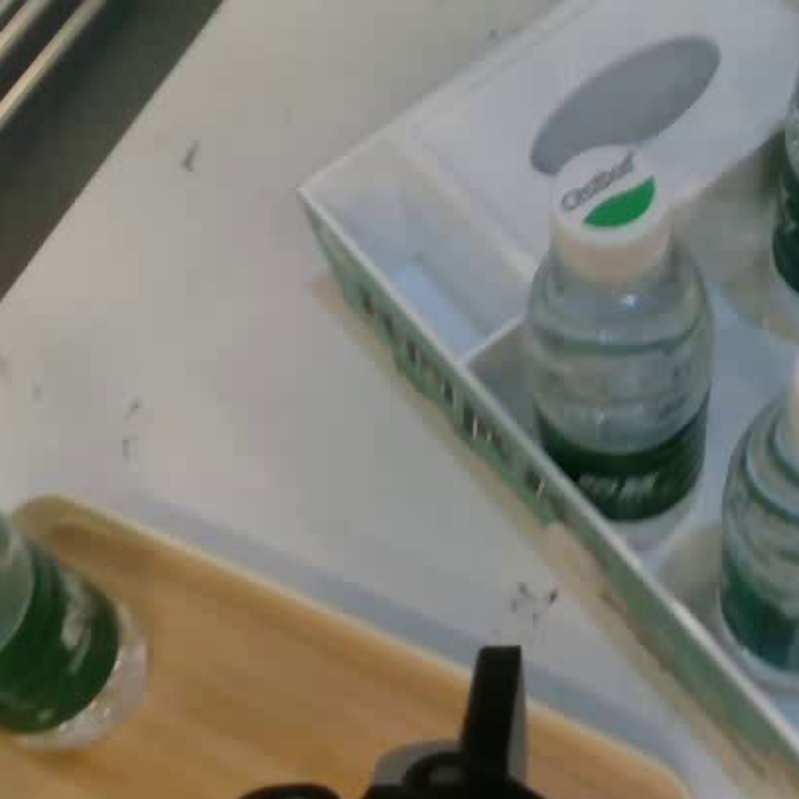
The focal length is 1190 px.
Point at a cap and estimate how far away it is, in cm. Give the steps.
Pixel: (610, 206)
Edges: (612, 146), (612, 283)
Size in the image = 283 - 146 = 137 px
Real size: about 3.5 cm
Depth = focal length * real size / size in the image = 1190 * 3.5 / 137 = 30.4 cm
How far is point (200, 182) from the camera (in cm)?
57.4
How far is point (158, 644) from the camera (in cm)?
47.5
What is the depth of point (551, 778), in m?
0.433
